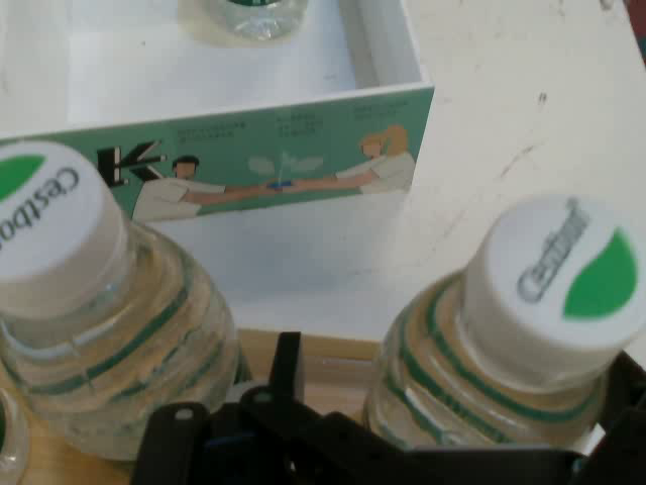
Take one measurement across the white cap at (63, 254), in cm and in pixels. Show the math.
Real size ≈ 3.3 cm
Edge pixels: (63, 146), (63, 314)
Size in pixels = 314 − 146 = 168 px
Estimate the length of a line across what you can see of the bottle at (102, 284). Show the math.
Real size ≈ 4.7 cm
Edge pixels: (13, 380), (152, 231)
Size in pixels = √((152 − 13)² + (380 − 231)²) = 204 px
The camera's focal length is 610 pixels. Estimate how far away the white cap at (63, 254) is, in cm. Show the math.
Depth = focal length × real size / size in pixels = 610 × 3.3 / 168 = 12.0 cm
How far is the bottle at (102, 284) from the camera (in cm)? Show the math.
Depth = focal length × real size / size in pixels = 610 × 4.7 / 204 = 14.1 cm
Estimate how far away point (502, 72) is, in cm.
38.5
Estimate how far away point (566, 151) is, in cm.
35.7
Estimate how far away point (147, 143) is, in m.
0.28
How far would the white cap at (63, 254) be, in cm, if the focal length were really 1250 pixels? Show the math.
Depth = focal length × real size / size in pixels = 1250 × 3.3 / 168 = 24.6 cm
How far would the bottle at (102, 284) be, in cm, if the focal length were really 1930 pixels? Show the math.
Depth = focal length × real size / size in pixels = 1930 × 4.7 / 204 = 44.5 cm
